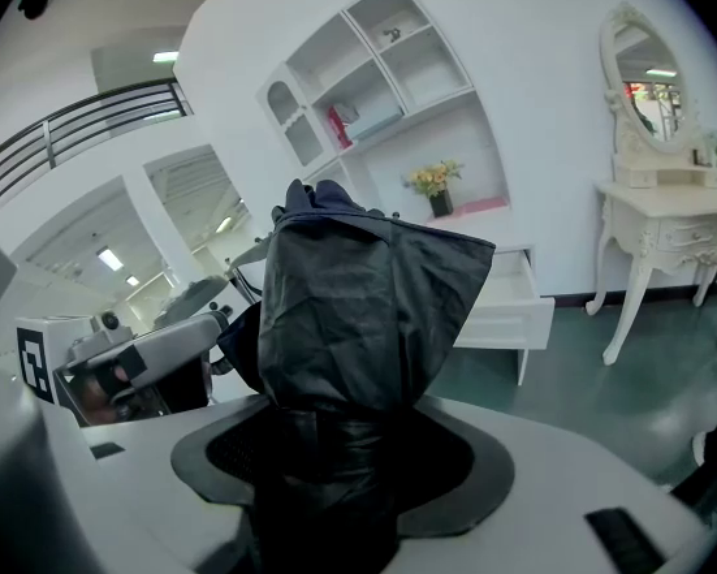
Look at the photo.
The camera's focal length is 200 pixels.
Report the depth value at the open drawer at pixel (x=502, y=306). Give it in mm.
~369 mm
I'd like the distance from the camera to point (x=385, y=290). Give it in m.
~0.08 m
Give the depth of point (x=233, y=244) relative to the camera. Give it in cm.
~488 cm
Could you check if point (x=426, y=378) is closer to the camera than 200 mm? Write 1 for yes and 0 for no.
1
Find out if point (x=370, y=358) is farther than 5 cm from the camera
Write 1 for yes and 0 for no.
1
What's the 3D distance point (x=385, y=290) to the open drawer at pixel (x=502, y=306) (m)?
~0.41 m
